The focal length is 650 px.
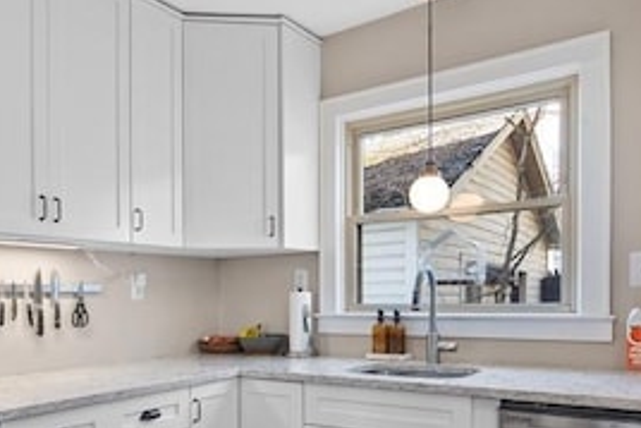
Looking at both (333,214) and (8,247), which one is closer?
(8,247)

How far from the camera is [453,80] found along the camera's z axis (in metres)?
3.01

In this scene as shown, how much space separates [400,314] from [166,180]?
120cm

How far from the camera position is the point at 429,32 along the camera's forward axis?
122 inches

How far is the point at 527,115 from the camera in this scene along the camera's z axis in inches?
118

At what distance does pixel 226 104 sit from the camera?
3.00 meters

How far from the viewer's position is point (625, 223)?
8.52 ft

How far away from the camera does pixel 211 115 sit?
2.98 m

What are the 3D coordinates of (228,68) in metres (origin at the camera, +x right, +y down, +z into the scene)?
(-0.44, -0.64, 3.03)

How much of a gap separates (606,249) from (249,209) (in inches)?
56.1

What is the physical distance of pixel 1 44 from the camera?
2.15 meters

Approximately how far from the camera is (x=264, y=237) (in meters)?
2.94

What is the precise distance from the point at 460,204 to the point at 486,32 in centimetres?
71

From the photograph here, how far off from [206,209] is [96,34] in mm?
842

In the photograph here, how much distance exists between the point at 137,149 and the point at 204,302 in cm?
103

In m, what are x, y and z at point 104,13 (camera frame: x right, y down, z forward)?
(-0.86, -0.77, 2.58)

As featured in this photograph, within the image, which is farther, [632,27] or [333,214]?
[333,214]

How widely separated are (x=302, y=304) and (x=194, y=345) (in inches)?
24.9

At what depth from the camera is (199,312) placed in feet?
10.9

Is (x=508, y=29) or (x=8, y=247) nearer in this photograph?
(x=8, y=247)

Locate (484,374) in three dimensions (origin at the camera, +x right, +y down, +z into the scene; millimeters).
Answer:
(586, 600, 2431)
